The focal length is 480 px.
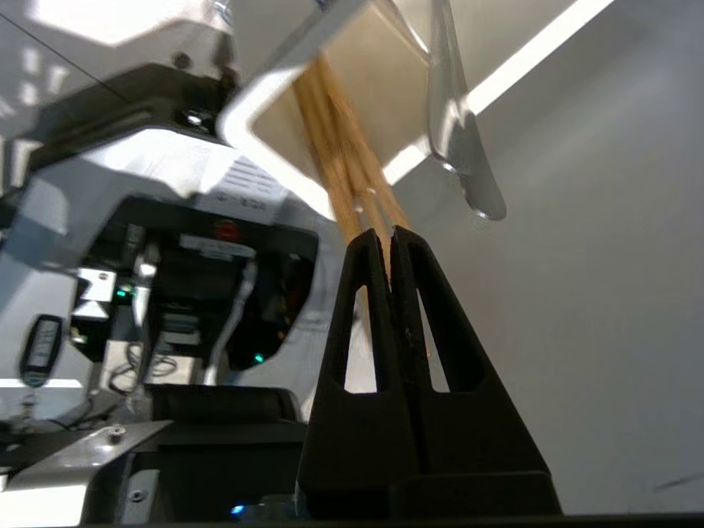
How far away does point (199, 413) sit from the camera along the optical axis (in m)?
0.483

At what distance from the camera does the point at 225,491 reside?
1.266ft

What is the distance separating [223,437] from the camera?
0.418 m

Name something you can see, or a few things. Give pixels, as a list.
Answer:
- silver spoon (457, 139)
- white utensil box (263, 110)
- wooden chopsticks (340, 157)

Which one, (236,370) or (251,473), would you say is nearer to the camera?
(251,473)

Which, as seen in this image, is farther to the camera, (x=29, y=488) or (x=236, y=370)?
(x=236, y=370)

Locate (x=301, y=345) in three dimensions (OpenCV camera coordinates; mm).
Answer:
(-92, 143, 841)

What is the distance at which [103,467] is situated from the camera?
0.353 metres

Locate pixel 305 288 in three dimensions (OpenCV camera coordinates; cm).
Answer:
(-7.7, 4.0, 77.7)

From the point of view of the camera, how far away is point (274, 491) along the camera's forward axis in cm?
39.8

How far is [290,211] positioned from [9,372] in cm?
46.8

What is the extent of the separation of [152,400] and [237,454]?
5.00 inches

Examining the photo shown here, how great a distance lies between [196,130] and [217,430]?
33.8 centimetres

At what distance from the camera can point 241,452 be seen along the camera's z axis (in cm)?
41.1

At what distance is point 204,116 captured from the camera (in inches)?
23.13

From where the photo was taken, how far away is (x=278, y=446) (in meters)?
0.427

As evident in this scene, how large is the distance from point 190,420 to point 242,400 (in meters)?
0.066
